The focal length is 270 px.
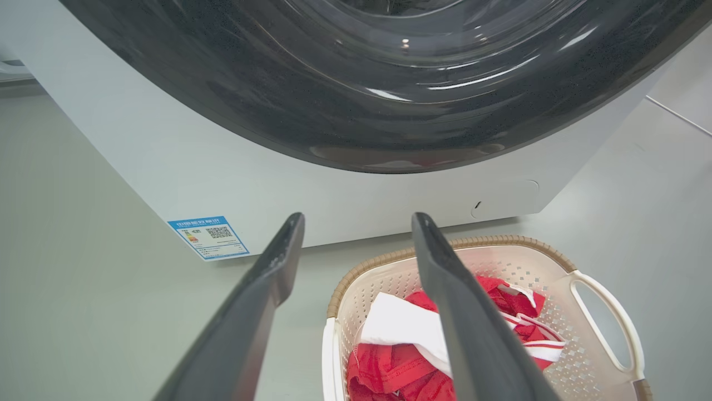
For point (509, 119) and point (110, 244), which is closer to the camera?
point (509, 119)

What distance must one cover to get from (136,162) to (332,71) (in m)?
0.195

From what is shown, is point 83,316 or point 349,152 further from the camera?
point 83,316

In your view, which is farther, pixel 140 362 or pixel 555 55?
pixel 140 362

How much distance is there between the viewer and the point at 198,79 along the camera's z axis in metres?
0.162

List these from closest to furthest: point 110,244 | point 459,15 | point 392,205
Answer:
1. point 459,15
2. point 392,205
3. point 110,244

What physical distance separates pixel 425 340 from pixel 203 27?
322mm

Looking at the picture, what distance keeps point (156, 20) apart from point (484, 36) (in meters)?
0.218

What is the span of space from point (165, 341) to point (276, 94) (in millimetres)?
409

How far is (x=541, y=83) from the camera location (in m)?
0.216

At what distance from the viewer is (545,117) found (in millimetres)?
228

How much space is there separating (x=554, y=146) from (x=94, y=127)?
0.434m

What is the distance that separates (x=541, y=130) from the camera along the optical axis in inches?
9.24

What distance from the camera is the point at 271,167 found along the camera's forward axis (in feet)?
0.841

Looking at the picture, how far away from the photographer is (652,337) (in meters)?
0.448

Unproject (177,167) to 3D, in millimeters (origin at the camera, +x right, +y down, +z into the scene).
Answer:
(-165, -43, 244)

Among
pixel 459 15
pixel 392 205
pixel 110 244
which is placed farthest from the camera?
pixel 110 244

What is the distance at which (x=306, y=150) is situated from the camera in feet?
0.701

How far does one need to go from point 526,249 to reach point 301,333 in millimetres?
325

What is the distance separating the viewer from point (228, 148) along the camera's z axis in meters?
0.233

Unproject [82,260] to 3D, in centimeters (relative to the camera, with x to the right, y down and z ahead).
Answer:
(-48.0, 8.1, 44.8)

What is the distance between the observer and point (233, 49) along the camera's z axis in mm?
157

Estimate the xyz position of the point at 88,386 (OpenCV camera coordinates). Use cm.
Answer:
(-36.7, 23.5, 34.1)
